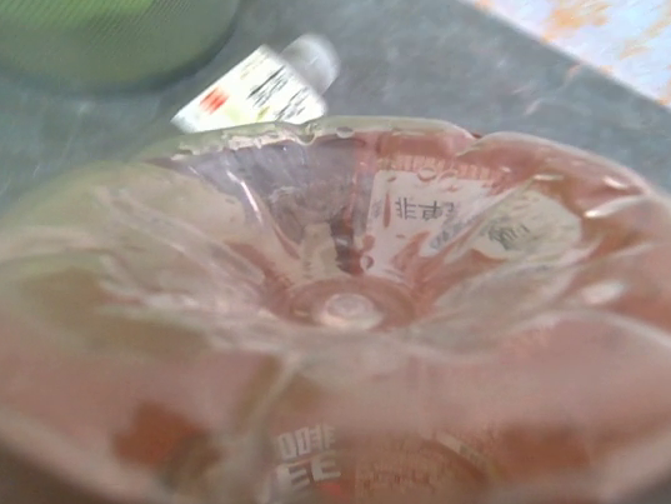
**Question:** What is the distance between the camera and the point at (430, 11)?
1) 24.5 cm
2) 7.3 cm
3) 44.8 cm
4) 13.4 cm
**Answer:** 3)

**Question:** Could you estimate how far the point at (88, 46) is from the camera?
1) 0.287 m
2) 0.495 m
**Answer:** 1)

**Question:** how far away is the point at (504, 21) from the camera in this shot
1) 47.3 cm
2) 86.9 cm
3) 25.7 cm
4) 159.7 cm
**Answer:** 1)

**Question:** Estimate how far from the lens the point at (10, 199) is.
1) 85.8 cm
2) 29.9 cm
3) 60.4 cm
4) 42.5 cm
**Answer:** 2)

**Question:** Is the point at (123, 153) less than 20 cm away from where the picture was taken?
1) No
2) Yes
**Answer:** 1)

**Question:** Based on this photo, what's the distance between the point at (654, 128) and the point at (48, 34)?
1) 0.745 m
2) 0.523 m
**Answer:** 2)

